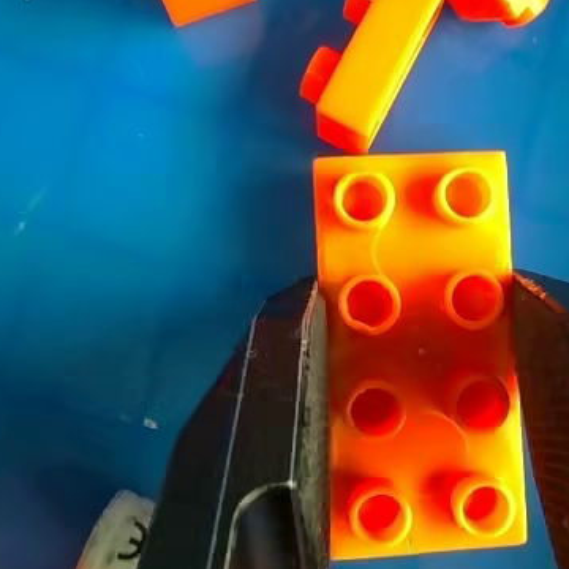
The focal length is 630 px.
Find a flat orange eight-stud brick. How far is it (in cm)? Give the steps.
Pixel: (418, 373)
Edge pixels: (410, 154), (430, 551)
Span in the image = √((430 - 410)² + (551 - 154)²) = 398 px
Actual span ≈ 5.9 cm
Depth = focal length · actual span / span in the image = 630 · 5.9 / 398 = 9.3 cm
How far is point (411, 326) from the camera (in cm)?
9.3
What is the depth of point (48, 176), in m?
0.105
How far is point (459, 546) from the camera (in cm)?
9.1
